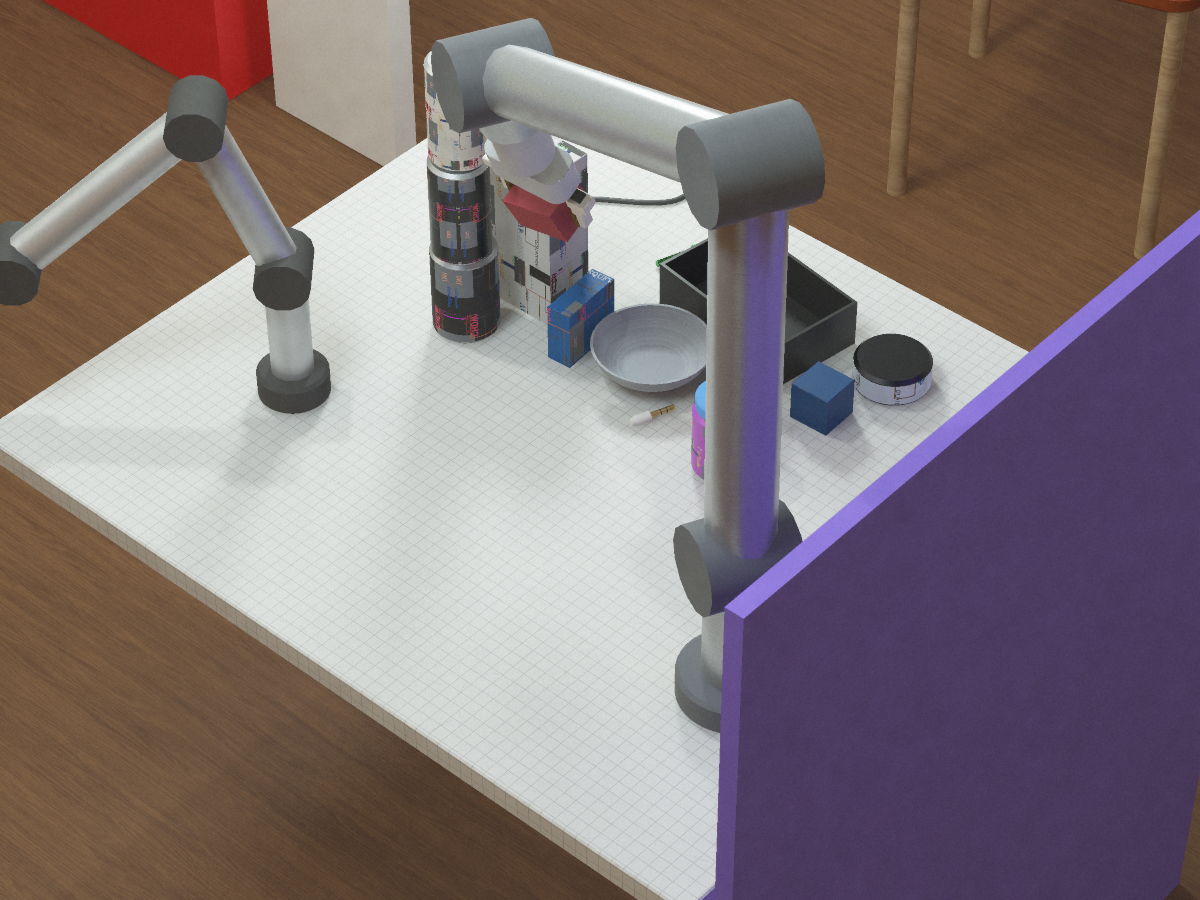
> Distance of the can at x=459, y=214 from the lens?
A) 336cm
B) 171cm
A) 336cm
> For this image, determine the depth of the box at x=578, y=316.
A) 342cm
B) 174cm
A) 342cm
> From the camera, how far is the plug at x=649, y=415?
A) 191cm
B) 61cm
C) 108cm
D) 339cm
D) 339cm
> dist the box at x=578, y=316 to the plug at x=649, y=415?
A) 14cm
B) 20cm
A) 14cm
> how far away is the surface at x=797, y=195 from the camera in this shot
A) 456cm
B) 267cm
B) 267cm
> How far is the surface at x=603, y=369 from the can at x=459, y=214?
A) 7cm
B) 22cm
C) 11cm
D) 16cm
B) 22cm
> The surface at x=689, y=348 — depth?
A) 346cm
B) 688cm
A) 346cm
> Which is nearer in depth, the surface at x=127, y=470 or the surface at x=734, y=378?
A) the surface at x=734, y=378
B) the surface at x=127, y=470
A) the surface at x=734, y=378
